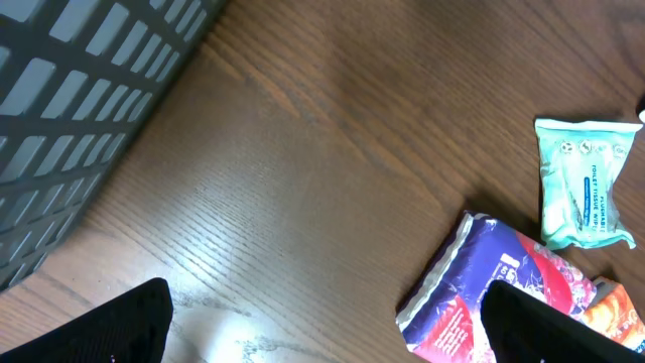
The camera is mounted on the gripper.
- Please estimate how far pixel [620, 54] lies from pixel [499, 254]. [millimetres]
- Approximately 237mm.
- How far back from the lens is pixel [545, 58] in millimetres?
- Approximately 310mm.
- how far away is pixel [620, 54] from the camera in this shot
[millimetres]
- Approximately 315mm.
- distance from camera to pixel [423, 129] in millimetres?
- Approximately 309mm.
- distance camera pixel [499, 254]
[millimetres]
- Approximately 268mm.
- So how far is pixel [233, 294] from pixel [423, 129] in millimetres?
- Approximately 239mm.
